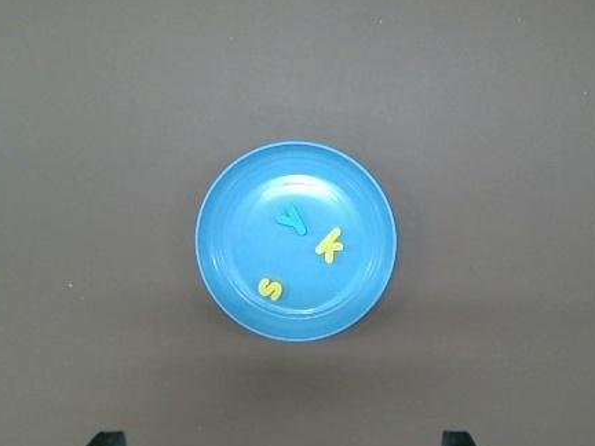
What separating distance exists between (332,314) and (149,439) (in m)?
0.24

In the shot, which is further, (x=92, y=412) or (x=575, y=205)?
(x=92, y=412)

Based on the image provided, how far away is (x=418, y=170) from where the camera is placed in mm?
537

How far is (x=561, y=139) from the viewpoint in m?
0.53

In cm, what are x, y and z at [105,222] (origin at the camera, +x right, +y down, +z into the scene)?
(-19.7, 0.0, 55.7)

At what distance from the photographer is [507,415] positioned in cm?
54.8

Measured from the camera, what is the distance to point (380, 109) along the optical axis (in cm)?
53.5

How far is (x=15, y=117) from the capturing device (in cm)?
55.4

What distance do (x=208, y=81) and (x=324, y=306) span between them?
254 millimetres

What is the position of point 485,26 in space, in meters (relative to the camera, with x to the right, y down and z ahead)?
(0.186, -0.194, 0.525)

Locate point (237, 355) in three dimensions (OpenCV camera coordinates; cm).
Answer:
(-6.3, 14.0, 55.9)

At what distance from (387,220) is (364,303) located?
0.09 meters

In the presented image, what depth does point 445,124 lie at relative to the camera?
1.748 ft

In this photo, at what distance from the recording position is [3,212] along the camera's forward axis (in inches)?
22.09

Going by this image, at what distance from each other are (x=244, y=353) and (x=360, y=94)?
29.1 cm

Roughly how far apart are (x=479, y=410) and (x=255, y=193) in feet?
1.08

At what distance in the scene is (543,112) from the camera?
52.7 cm

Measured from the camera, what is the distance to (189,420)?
566 mm

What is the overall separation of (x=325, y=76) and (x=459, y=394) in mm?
357
